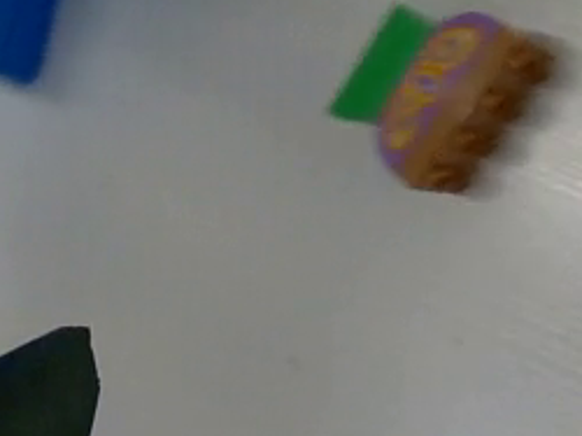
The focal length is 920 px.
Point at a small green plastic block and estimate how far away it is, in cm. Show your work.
Location: (375, 64)
Endpoints: (348, 120), (414, 13)
Span in the image = √((414 - 348)² + (120 - 13)²) = 126 px
Actual span ≈ 4.5 cm
Distance = focal length · actual span / span in the image = 920 · 4.5 / 126 = 32.9 cm
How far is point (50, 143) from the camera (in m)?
0.473
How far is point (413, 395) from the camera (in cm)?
35.2
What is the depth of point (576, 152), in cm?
31.9
